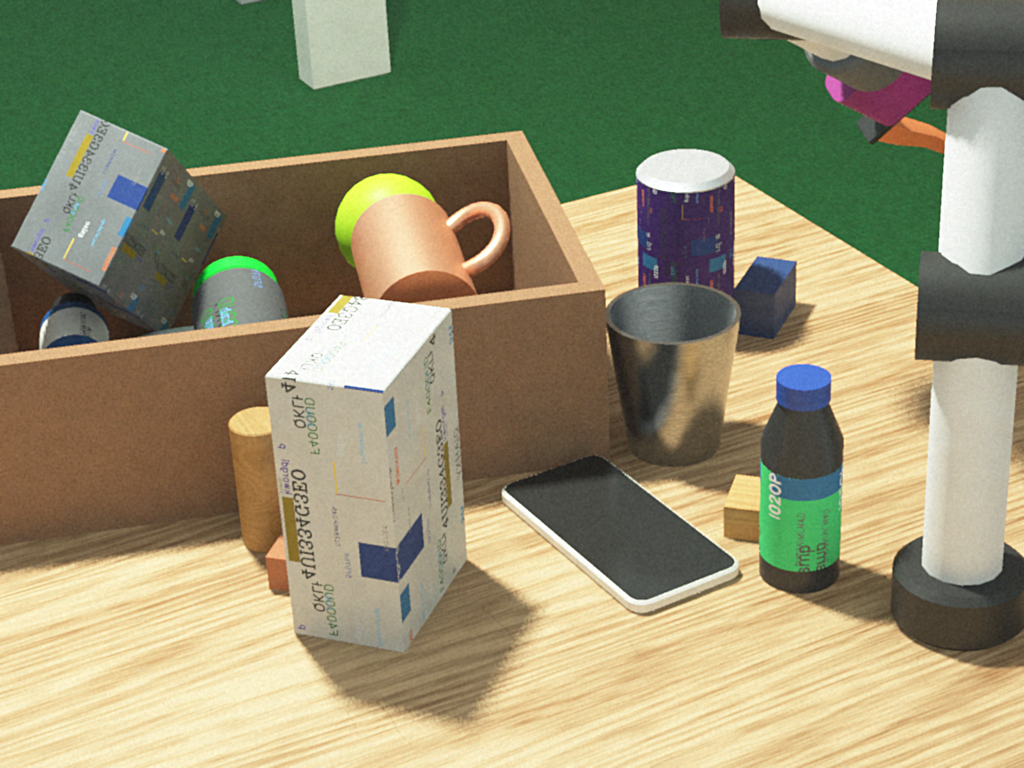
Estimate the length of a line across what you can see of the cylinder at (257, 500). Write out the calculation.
Actual size: about 8.6 cm
Edges: (247, 409), (264, 552)
Apparent size = sqrt((264 - 247)^2 + (552 - 409)^2) = 144 px
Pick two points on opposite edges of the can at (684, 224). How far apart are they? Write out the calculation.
Actual size: about 6.5 cm
Edges: (637, 224), (734, 224)
Apparent size = 734 - 637 = 97 px
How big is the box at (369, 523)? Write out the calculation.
Actual size: about 19.3 cm
Edges: (355, 297), (378, 647)
Apparent size = sqrt((378 - 355)^2 + (647 - 297)^2) = 351 px
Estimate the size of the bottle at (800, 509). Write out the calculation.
Actual size: about 13.3 cm
Edges: (799, 593), (803, 364)
Apparent size = sqrt((803 - 799)^2 + (593 - 364)^2) = 229 px
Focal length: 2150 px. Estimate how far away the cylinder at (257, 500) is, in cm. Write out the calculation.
Distance = focal length * actual size / apparent size = 2150 * 8.6 / 144 = 128.4 cm
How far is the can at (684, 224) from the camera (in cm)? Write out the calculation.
Distance = focal length * actual size / apparent size = 2150 * 6.5 / 97 = 144.1 cm
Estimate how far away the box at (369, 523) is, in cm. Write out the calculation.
Distance = focal length * actual size / apparent size = 2150 * 19.3 / 351 = 118.2 cm
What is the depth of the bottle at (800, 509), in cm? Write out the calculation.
Distance = focal length * actual size / apparent size = 2150 * 13.3 / 229 = 124.9 cm
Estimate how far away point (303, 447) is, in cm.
113.0
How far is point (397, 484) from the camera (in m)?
1.13
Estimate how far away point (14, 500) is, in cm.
127.7
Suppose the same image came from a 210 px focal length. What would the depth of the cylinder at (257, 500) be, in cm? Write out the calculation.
Distance = focal length * actual size / apparent size = 210 * 8.6 / 144 = 12.5 cm
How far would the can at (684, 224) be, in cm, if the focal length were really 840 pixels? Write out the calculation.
Distance = focal length * actual size / apparent size = 840 * 6.5 / 97 = 56.3 cm
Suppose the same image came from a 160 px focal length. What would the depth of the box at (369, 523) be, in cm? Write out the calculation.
Distance = focal length * actual size / apparent size = 160 * 19.3 / 351 = 8.8 cm
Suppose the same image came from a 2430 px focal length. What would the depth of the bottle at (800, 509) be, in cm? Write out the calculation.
Distance = focal length * actual size / apparent size = 2430 * 13.3 / 229 = 141.1 cm
